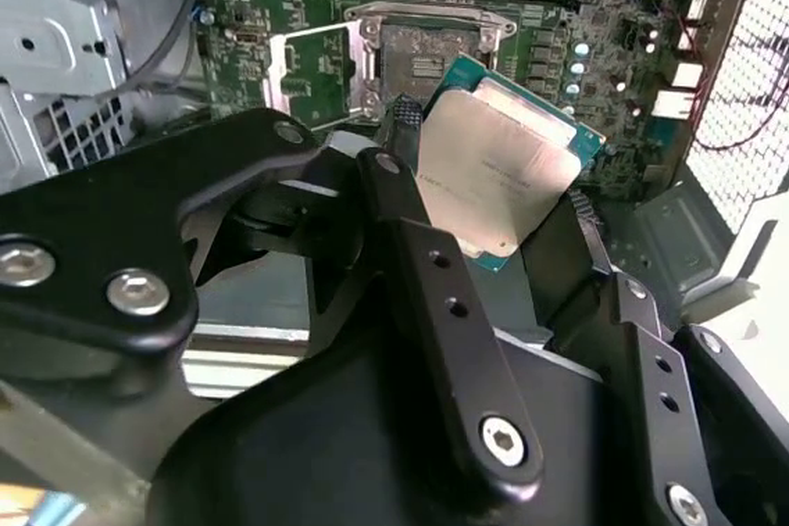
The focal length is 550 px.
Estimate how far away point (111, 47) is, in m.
0.264
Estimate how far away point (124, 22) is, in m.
0.345
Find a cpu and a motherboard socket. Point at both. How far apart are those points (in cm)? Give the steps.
Cpu: at (493, 165), depth ≈ 14.4 cm
Motherboard socket: at (418, 53), depth ≈ 33.9 cm
Difference in the image plane ≈ 8.9 cm
Depth difference = 33.9 - 14.4 = 19.5 cm
Straight-line distance = √(difference in the image plane² + depth difference²) = √(8.9² + 19.5²) = 21.4 cm
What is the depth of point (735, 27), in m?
0.292
